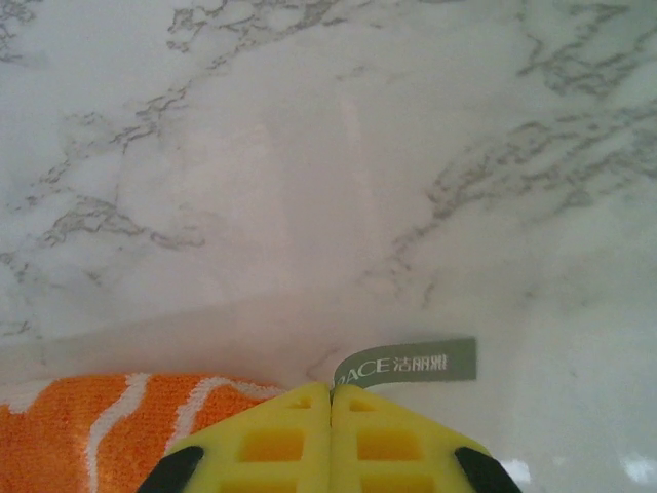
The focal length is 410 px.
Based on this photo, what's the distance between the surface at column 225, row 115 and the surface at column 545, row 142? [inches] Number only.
3.3

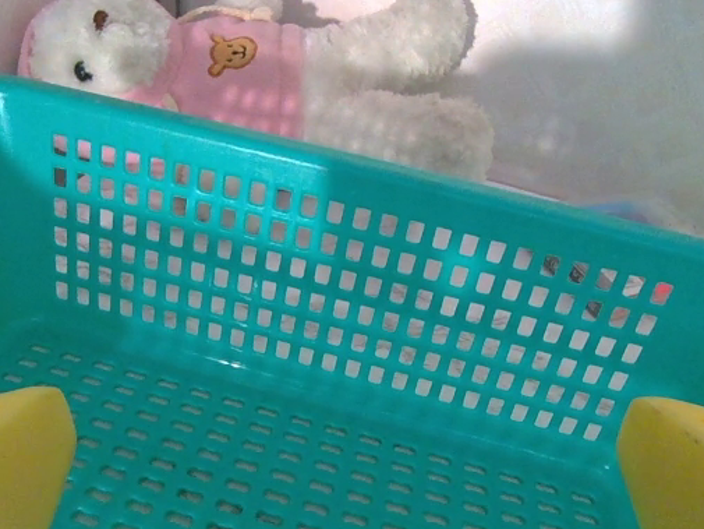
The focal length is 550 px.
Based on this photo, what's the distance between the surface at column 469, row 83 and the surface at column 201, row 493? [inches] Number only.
14.7

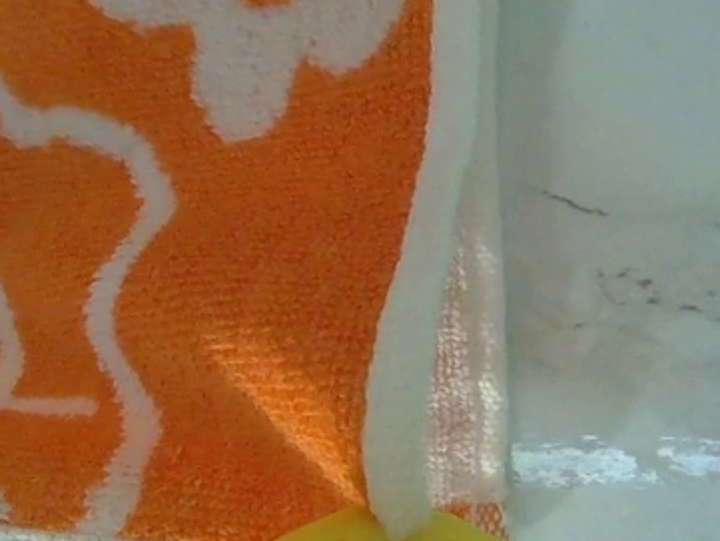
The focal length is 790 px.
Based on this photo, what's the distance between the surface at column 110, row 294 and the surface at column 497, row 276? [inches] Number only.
2.5

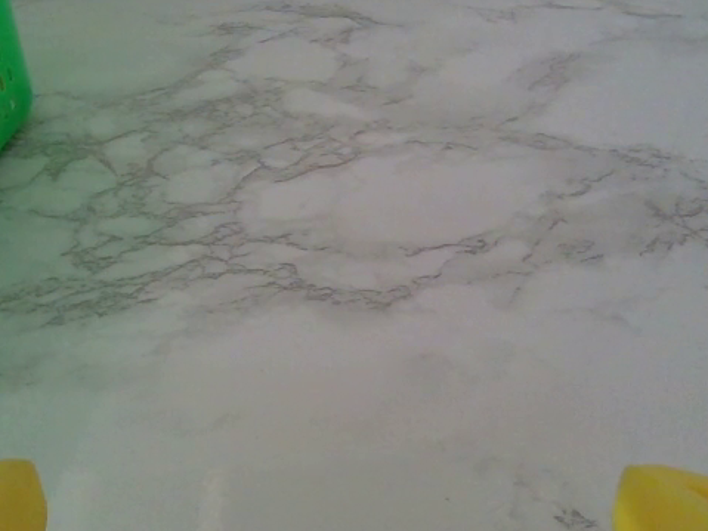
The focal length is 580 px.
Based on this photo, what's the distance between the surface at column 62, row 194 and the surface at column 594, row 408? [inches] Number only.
8.7

